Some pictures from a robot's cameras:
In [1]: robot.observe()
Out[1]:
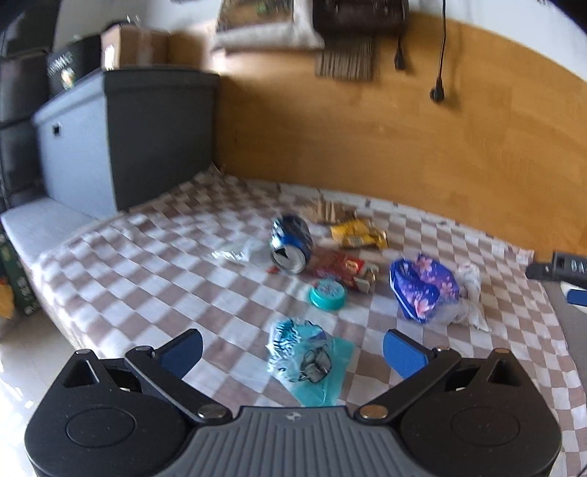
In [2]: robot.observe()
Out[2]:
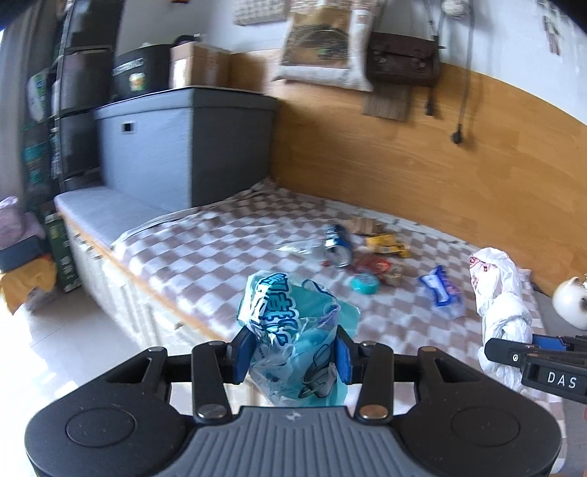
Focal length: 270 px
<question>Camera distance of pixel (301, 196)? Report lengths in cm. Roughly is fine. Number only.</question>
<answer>90</answer>
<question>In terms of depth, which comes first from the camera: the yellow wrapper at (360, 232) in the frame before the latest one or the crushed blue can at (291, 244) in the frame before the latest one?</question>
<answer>crushed blue can</answer>
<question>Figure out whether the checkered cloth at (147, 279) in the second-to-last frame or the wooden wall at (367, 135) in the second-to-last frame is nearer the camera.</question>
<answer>checkered cloth</answer>
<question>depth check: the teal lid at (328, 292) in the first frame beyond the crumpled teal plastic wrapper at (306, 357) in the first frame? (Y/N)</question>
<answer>Y</answer>
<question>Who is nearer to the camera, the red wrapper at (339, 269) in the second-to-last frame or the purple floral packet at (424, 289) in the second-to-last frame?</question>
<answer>purple floral packet</answer>
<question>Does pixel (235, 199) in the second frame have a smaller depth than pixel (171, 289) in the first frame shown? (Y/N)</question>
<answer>N</answer>
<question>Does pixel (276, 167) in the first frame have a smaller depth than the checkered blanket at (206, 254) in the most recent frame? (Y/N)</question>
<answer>N</answer>
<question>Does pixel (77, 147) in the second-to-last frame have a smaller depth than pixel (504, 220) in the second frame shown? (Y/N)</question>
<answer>Y</answer>
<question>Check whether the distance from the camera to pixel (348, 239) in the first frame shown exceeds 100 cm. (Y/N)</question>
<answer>N</answer>
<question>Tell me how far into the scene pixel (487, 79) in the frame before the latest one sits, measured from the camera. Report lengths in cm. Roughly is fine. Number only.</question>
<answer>37</answer>
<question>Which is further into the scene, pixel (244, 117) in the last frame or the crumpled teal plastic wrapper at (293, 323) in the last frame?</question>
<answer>pixel (244, 117) in the last frame</answer>
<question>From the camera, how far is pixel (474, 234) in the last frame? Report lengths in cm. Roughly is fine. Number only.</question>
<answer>67</answer>
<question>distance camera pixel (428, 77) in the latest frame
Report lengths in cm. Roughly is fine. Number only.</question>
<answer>50</answer>
